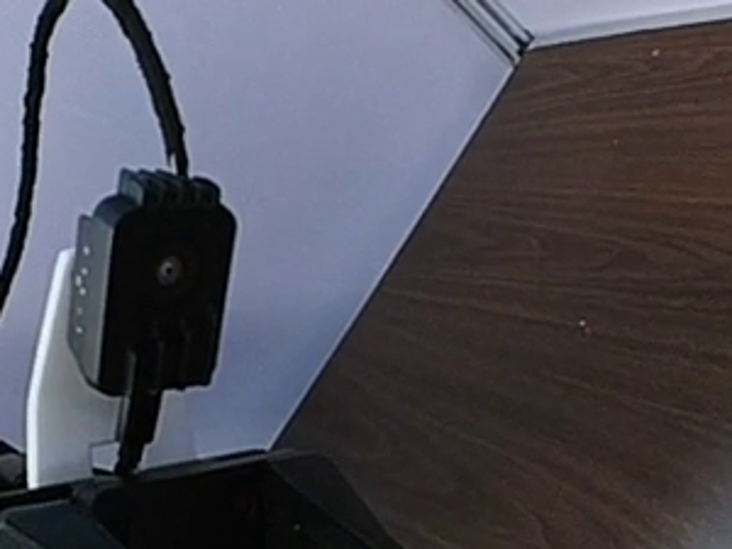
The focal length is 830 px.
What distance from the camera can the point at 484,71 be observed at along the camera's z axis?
2.962ft

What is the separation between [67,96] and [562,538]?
0.54 meters

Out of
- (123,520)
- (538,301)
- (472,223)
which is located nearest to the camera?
(123,520)

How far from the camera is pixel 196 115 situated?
75.1 cm

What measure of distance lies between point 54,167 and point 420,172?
1.238ft

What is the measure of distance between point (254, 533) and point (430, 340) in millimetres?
466

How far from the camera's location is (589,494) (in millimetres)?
460

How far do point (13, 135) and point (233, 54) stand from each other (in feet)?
0.72

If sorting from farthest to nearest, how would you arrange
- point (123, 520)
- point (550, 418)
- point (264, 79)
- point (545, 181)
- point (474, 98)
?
point (474, 98) > point (264, 79) > point (545, 181) > point (550, 418) > point (123, 520)

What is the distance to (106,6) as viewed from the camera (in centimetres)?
70.1

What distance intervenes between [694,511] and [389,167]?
0.53 meters

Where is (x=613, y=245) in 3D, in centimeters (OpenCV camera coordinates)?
(17.6, -2.1, 57.1)

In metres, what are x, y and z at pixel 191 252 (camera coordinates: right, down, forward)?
(-0.042, -0.005, 0.198)

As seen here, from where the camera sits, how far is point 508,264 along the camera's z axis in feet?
2.14

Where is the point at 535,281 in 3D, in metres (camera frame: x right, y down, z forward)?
(0.128, 0.005, 0.617)

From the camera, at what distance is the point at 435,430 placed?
600 millimetres

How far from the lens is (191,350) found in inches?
8.09

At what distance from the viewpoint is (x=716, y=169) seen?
535mm

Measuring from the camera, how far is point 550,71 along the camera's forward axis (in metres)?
0.79

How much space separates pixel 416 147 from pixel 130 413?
694mm

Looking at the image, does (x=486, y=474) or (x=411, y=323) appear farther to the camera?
(x=411, y=323)

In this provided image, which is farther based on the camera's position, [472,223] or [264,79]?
[264,79]

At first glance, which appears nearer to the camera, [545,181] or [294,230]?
[545,181]
